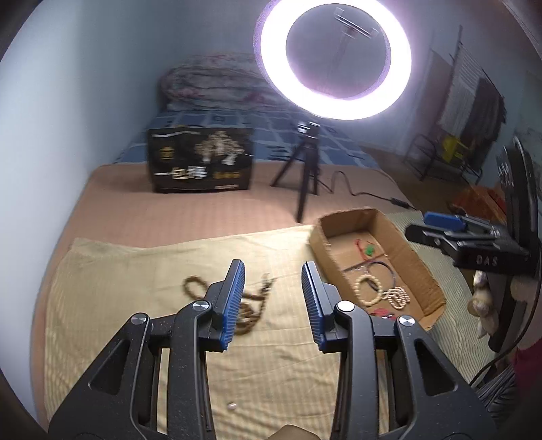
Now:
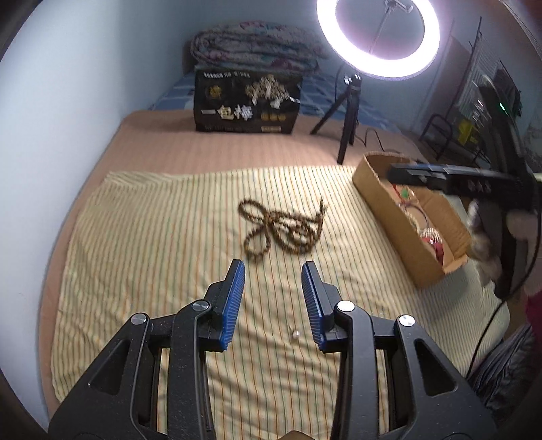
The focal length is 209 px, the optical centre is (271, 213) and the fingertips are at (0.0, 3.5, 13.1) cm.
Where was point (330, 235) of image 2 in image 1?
[274, 312]
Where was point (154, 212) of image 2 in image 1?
[111, 285]
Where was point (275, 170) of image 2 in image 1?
[224, 240]
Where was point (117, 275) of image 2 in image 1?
[86, 341]
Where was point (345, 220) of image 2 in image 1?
[293, 293]
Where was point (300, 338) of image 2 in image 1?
[236, 408]
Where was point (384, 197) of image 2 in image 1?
[335, 270]
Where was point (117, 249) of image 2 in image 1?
[84, 319]
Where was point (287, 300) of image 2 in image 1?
[224, 376]
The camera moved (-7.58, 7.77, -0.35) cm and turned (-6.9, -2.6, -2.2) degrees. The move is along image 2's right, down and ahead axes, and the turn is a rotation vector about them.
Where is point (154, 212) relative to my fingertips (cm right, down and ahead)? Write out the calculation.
Same point in image 1: (111, 285)
Lens distortion: too large to triangulate
Depth by eye ≈ 27.0 cm
Right of the camera ≈ -17.0 cm
Down from the camera ≈ -0.3 cm
Offset = (right, down, depth) − fingertips = (-17.0, -0.3, 27.0) − (0.0, 3.5, 13.1) = (-17.0, -3.8, 13.9) cm
Is that point where the fingertips would close? no
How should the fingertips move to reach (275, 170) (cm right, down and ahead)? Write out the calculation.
Same point in image 1: (224, 240)
Lens distortion: small
Without the rotation = (224, 240) rotated by (6.9, 2.6, 2.2) degrees = (234, 213)
Parallax in y = 213 − 170 = 43 px
Pixels from centre = 213 − 213 = 0 px
Depth = (focal length × move down − pixels from centre × move ahead) / parallax = (209 × 7.77 − 0 × (-0.35)) / 43 = (1623.93 − 0) / 43 = 1623.93 / 43 = 37.8 cm
Right of the camera = (x − centre x) × depth / focal length = (275 − 271) × 37.8 / 209 = 0.7 cm
Down from the camera = (y − centre y) × depth / focal length = (170 − 213) × 37.8 / 209 = -7.8 cm
Offset = (right, down, depth) − fingertips = (0.7, -7.8, 37.8) − (0.0, 3.5, 13.1) = (0.7, -11.3, 24.7) cm
Is that point where the fingertips would close? no
